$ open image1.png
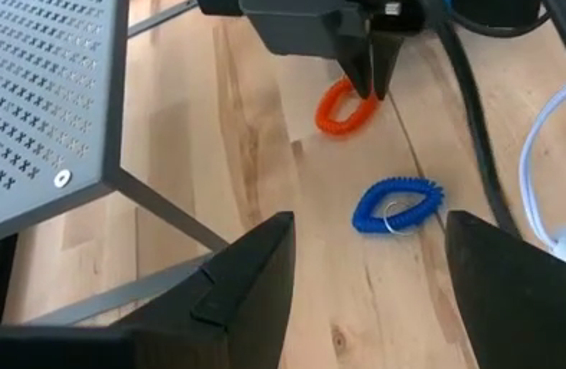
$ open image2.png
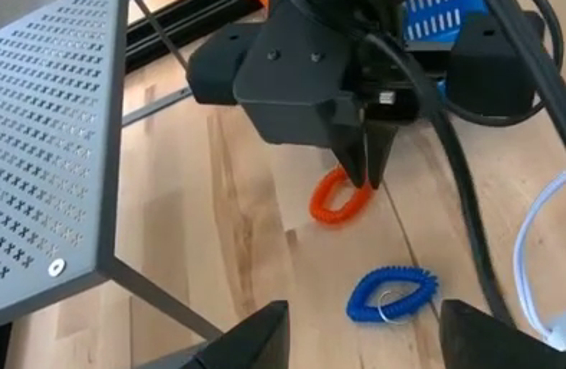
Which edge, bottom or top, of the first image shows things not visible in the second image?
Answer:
bottom
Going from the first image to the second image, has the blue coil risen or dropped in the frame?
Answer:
dropped
